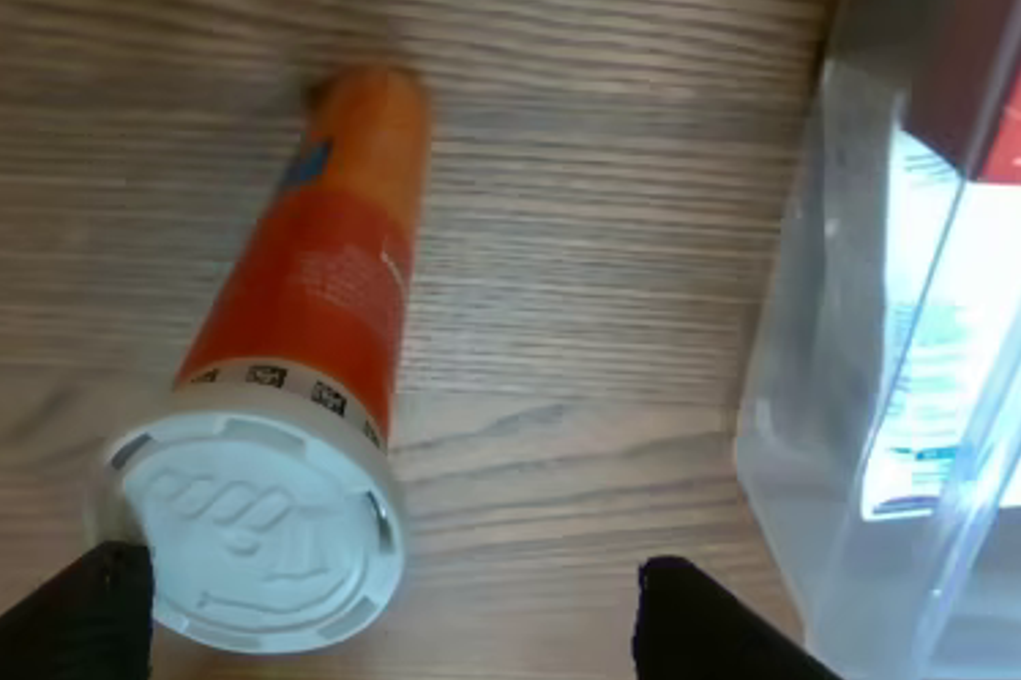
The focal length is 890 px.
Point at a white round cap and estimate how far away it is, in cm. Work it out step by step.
Position in the image: (257, 482)
Edge pixels: (154, 552), (389, 470)
Size in the image = √((389 - 154)² + (552 - 470)²) = 249 px
Actual size ≈ 2.7 cm
Distance from the camera = focal length × actual size / size in the image = 890 × 2.7 / 249 = 9.7 cm
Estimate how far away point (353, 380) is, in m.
0.100
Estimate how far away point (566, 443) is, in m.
0.261
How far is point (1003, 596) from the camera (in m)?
0.236
